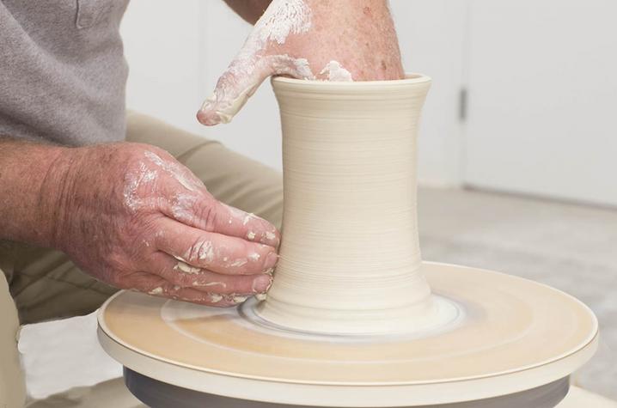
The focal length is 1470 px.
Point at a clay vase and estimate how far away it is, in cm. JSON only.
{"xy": [350, 209], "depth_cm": 105.0}
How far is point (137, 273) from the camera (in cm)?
110.5
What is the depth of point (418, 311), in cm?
107.7
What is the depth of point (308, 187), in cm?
106.4
